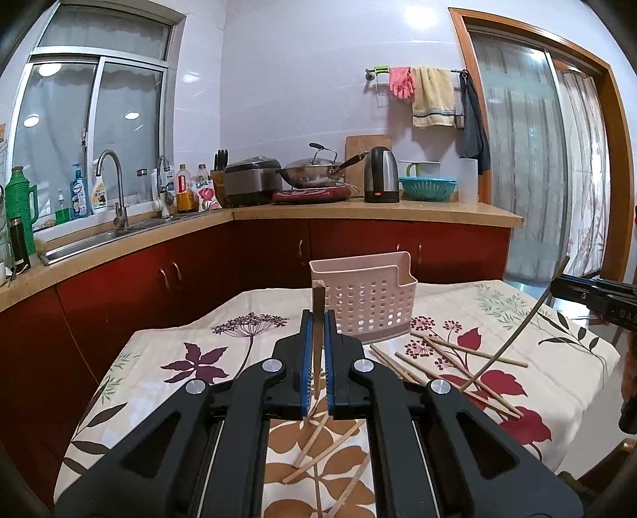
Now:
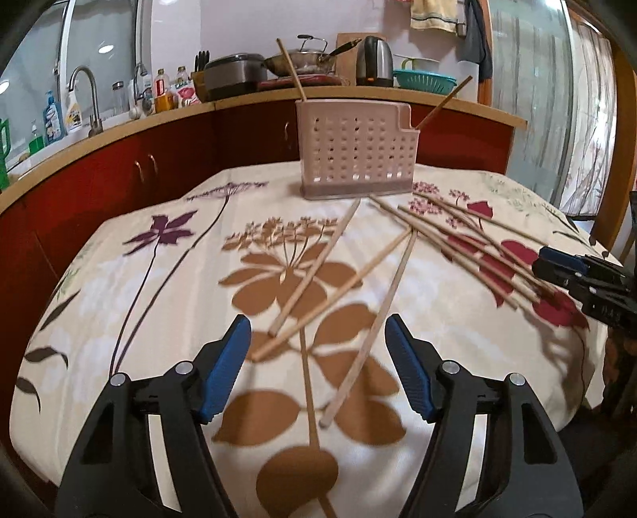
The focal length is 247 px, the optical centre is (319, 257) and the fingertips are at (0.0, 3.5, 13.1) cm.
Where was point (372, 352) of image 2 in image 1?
[360, 478]
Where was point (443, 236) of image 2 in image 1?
[429, 381]
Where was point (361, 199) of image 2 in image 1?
[365, 346]
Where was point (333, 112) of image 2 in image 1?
[341, 280]
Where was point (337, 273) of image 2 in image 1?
[341, 425]
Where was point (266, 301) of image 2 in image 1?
[290, 444]
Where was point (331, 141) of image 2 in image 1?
[339, 303]
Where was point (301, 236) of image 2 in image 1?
[315, 389]
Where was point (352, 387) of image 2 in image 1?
[346, 499]
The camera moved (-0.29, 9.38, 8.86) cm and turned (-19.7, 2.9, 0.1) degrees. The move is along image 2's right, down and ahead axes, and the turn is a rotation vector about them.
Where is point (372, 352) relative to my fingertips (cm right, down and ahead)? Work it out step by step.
In image 1: (360, 478)
Lens distortion: too large to triangulate
Depth ~ 15.9 cm
Right of the camera ~ 3.7 cm
Down from the camera ~ 6.5 cm
From the fingertips = (right, down, depth) - fingertips = (3.7, 6.5, 15.9) - (0.0, 3.5, 13.1) = (3.7, 3.0, 2.8) cm
If I closed now, would that point be between the fingertips? no
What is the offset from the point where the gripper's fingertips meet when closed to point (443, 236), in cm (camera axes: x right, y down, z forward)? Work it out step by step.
In image 1: (429, 381)
Lens distortion: too large to triangulate
Depth ~ 27.3 cm
Right of the camera ~ 15.2 cm
Down from the camera ~ -2.5 cm
From the fingertips = (right, down, depth) - fingertips = (15.2, -2.5, 27.3) - (0.0, 3.5, 13.1) = (15.2, -6.0, 14.2) cm
If I closed now, would that point be between the fingertips? no
